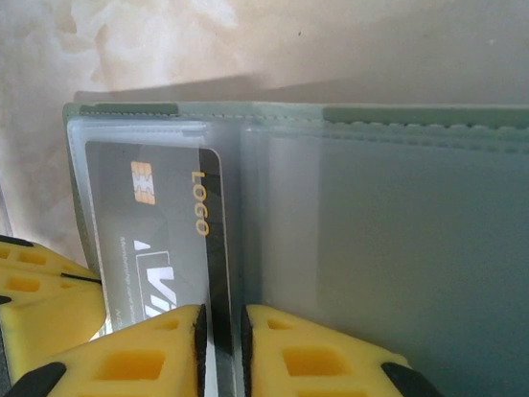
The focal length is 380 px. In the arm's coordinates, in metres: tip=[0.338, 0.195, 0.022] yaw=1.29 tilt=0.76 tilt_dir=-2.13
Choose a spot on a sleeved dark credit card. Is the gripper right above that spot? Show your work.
Sleeved dark credit card: pixel (155, 234)
Going straight down, the gripper lands at: (225, 323)
Offset right in the image ~ -0.023 m
Offset up in the image ~ 0.018 m
Image right, in the arm's axes = (cos(yaw), sin(yaw)) = (cos(1.29), sin(1.29)) = (0.277, 0.961)
Image up, in the arm's axes = (-sin(yaw), cos(yaw)) = (-0.961, 0.277)
Move = offset right * image right + offset up * image up = -0.023 * (0.277, 0.961) + 0.018 * (-0.961, 0.277) = (-0.024, -0.017) m
Target = tip + move = (0.338, 0.195) + (-0.024, -0.017) = (0.314, 0.178) m
Length of the move = sqrt((-0.024)**2 + (-0.017)**2) = 0.029 m
Lined up (within 0.02 m)? 0.029 >= 0.02, so no
